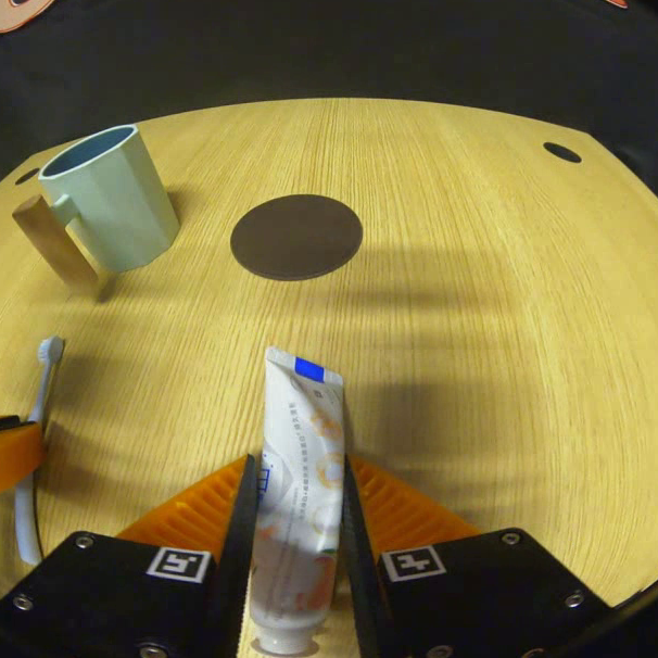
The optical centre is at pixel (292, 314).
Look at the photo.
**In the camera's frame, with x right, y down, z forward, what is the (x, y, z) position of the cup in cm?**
(-11.5, -8.5, 17.9)

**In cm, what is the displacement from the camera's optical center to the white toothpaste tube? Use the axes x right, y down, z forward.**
(0.4, 5.7, 12.6)

